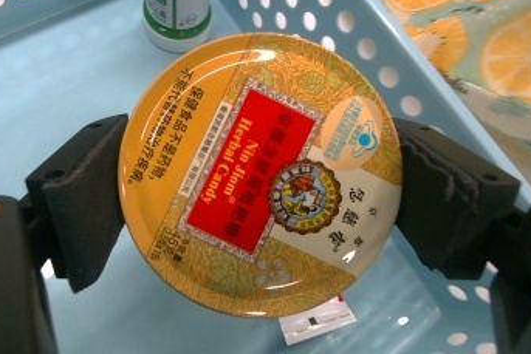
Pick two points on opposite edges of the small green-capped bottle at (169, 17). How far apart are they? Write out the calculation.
Real size ≈ 3.8 cm
Opposite edges: (144, 17), (211, 17)
Size in the image = 211 - 144 = 67 px
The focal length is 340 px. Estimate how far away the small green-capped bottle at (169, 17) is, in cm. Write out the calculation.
Distance = focal length · real size / size in the image = 340 · 3.8 / 67 = 19.3 cm
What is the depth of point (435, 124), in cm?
13.1
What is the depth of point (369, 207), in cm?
7.6
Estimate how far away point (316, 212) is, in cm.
7.6
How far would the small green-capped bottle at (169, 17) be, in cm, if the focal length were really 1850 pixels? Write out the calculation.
Distance = focal length · real size / size in the image = 1850 · 3.8 / 67 = 104.9 cm
